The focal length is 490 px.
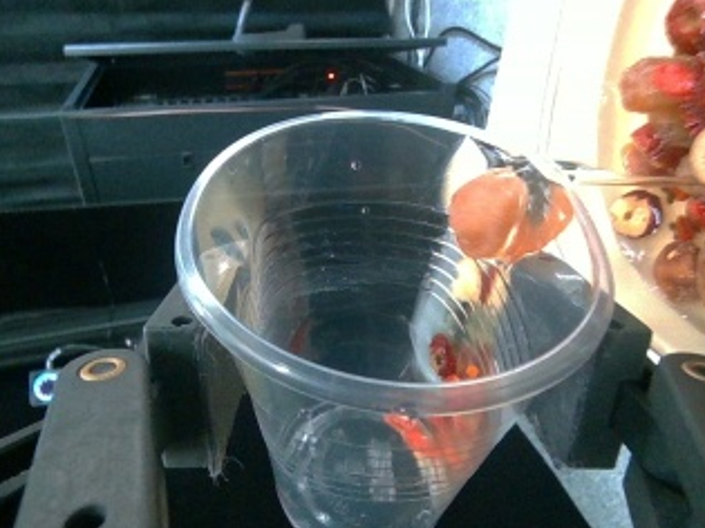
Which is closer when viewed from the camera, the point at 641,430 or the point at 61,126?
the point at 641,430

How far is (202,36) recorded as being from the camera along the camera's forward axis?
1.64 metres

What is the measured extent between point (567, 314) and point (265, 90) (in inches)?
70.14

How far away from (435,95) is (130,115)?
2.843ft

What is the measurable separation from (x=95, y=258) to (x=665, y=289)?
1.15m

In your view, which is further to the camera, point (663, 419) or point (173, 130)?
point (173, 130)

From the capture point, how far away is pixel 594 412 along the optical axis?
3.16 inches

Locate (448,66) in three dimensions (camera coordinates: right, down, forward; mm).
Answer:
(321, -665, 1645)

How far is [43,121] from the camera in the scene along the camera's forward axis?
4.033 ft

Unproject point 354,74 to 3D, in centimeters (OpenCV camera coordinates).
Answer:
(0.6, -65.3, 167.7)

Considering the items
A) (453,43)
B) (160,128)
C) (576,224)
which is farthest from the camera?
(453,43)

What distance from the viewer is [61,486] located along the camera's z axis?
50mm

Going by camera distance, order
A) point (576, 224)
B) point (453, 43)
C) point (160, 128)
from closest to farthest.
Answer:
point (576, 224)
point (160, 128)
point (453, 43)

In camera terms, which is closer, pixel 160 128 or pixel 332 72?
pixel 160 128

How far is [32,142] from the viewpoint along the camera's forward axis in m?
1.68

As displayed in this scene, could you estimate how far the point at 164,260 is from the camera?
1.13m

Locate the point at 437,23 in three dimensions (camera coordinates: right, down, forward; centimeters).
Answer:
(29.3, -83.5, 169.5)

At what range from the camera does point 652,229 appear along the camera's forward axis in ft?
0.44

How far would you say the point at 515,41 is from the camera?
0.36m

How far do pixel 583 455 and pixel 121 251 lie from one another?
1.15m

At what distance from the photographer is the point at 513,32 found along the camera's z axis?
0.37 m

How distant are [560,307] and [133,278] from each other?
1.18m

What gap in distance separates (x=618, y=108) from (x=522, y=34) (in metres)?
0.25
